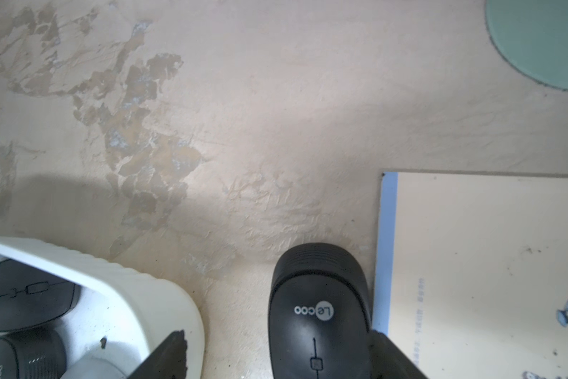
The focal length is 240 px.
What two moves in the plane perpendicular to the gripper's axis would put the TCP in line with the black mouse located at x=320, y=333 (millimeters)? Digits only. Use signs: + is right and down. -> 22, 23
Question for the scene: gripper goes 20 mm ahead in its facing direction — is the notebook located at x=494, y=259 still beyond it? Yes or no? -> Yes
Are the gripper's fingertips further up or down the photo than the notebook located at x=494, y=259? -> Down
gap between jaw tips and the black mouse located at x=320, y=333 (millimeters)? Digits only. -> 41
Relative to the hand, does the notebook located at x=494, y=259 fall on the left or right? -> right
